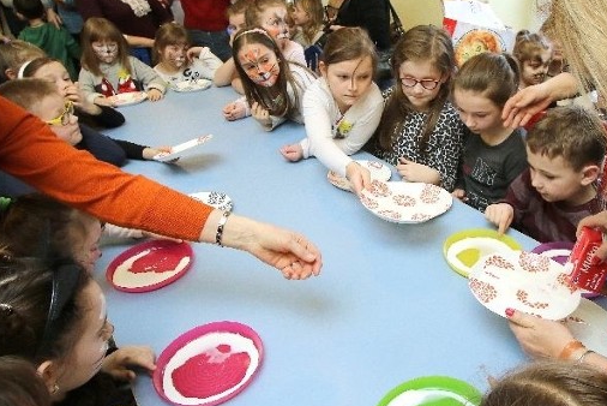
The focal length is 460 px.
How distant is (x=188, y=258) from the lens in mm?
1461

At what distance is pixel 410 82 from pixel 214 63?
1.94 metres

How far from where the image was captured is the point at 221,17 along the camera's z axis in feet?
13.4

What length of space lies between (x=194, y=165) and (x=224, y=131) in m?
0.39

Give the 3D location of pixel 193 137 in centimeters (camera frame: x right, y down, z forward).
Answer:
(-52, -33, 239)

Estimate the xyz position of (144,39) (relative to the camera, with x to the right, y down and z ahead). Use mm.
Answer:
(-1196, -1280, 3793)

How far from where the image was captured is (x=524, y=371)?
0.66m

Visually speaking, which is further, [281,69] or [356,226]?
[281,69]

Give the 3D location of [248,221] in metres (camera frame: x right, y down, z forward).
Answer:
(-0.13, 0.05, 1.28)

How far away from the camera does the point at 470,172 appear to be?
1889mm

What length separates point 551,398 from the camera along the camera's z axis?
0.60 metres

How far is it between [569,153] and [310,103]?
1.12 meters

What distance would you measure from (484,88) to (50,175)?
1407mm

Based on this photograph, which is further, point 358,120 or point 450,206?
point 358,120

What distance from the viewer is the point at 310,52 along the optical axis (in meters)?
4.05

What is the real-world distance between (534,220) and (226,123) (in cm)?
163

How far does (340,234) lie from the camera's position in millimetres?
1466

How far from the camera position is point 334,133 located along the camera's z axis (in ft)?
6.80

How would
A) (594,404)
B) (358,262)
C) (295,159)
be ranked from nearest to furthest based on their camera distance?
(594,404) → (358,262) → (295,159)

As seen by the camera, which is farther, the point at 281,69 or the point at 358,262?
the point at 281,69

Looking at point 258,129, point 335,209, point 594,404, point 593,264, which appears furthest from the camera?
point 258,129

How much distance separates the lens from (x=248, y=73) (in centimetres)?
236

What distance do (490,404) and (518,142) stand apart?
4.37ft
